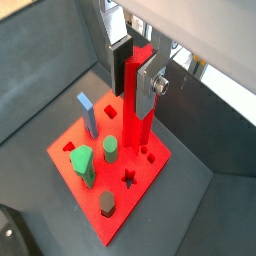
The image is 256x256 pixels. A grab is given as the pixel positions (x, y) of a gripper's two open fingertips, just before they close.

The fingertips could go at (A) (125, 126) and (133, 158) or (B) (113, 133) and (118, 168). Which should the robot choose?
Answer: B

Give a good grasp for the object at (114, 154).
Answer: [[110, 134], [116, 167]]

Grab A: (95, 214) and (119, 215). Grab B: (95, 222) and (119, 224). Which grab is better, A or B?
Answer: A

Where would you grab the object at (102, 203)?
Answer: [[96, 211], [119, 200]]

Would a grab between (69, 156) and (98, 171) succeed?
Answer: Yes

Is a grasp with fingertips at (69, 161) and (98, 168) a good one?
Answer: Yes

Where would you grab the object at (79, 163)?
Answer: [[70, 174], [98, 153]]

